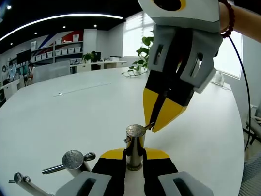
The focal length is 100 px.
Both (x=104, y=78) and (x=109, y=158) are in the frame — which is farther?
(x=104, y=78)

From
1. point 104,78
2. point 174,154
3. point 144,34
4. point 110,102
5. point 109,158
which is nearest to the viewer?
point 109,158

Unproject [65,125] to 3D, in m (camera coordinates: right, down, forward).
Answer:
(-0.144, 0.059, 0.187)

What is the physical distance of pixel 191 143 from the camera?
150 millimetres

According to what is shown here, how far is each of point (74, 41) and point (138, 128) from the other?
5415 mm

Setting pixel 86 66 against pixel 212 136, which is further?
pixel 86 66

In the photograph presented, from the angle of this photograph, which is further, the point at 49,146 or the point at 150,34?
the point at 150,34

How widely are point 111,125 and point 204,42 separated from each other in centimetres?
20.5

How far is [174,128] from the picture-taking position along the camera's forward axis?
196 millimetres

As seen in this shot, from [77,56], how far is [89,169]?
528.9 centimetres

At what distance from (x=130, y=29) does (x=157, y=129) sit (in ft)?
13.95

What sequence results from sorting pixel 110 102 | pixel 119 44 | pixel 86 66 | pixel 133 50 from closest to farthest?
pixel 110 102 < pixel 86 66 < pixel 133 50 < pixel 119 44

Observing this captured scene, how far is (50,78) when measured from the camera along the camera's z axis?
2.553ft

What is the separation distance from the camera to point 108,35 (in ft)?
15.60

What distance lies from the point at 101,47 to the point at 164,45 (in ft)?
18.25

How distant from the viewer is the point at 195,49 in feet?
0.25

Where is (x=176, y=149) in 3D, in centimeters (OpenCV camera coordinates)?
(7.5, 8.5, 14.2)

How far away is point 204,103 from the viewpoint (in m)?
0.32

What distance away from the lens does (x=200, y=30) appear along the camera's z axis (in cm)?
6.7

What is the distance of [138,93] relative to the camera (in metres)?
0.38

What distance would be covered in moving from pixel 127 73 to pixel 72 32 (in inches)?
205.24

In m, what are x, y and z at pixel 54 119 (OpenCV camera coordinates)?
(-0.193, 0.050, 0.204)

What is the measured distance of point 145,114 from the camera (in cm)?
11.9
